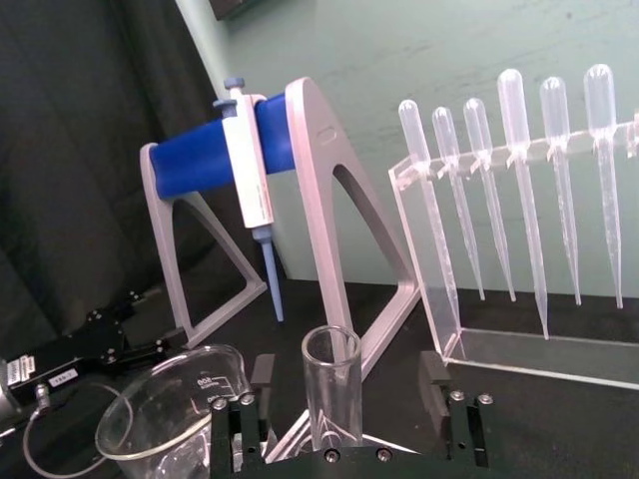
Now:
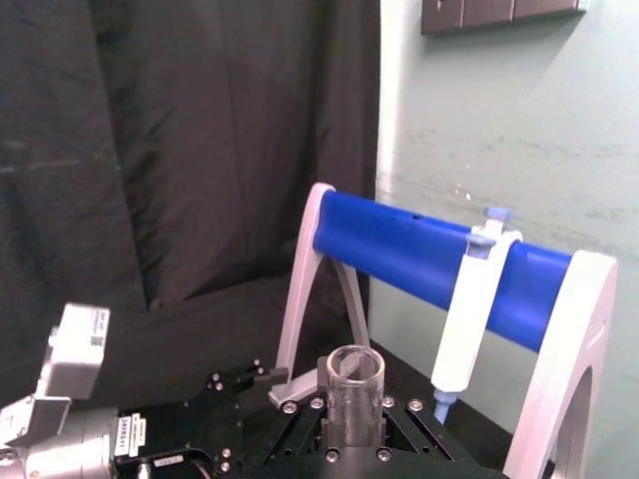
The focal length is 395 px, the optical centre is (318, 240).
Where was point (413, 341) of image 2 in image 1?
hidden
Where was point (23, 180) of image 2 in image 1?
out of view
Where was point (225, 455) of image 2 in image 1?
[109, 352]
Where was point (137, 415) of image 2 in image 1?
[24, 356]
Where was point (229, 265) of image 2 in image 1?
[127, 274]
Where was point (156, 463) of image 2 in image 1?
[51, 382]
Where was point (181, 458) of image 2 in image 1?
[74, 372]
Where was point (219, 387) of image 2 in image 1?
[98, 317]
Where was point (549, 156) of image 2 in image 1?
[346, 76]
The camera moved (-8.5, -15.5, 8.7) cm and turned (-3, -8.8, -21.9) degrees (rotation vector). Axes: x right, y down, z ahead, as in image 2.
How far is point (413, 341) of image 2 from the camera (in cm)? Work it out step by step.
In image 1: hidden, so can't triangulate
Estimated depth ~ 103.5 cm
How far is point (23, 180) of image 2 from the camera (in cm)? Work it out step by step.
In image 1: out of view, so can't triangulate
Estimated depth ~ 57.1 cm
